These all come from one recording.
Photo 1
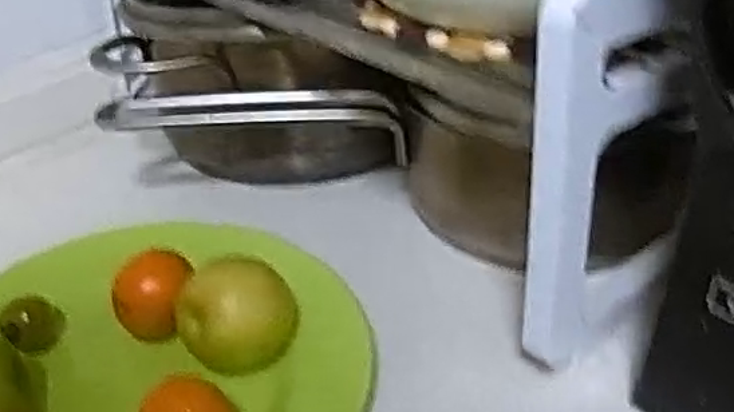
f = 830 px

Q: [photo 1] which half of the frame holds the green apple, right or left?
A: left
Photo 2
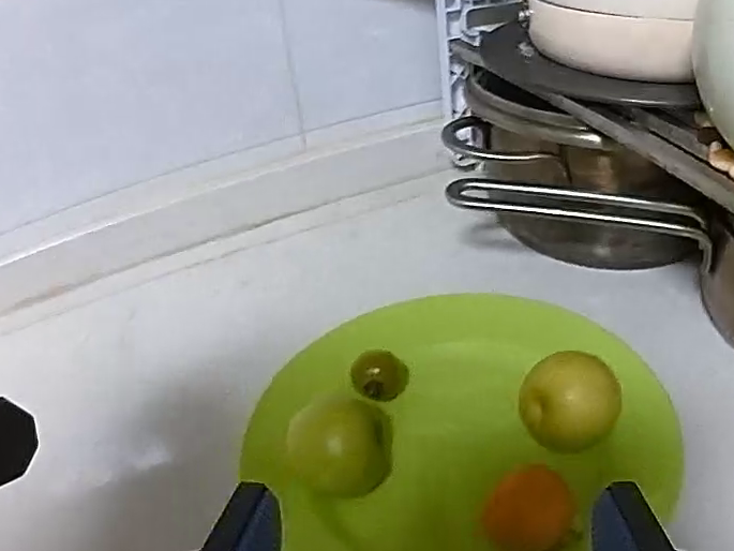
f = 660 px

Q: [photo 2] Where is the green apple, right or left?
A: right
